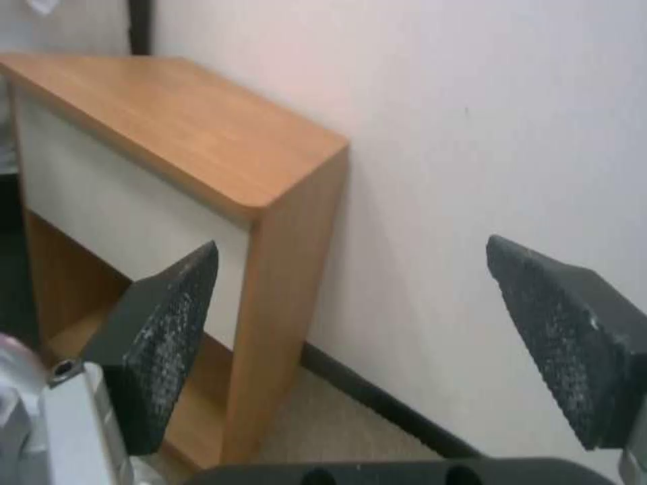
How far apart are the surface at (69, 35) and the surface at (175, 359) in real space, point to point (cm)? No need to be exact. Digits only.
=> 66
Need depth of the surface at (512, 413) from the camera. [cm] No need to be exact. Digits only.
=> 68
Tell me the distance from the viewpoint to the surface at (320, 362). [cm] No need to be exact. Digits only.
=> 80
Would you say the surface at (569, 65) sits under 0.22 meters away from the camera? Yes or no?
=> no
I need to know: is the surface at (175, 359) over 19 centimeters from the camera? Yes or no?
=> no
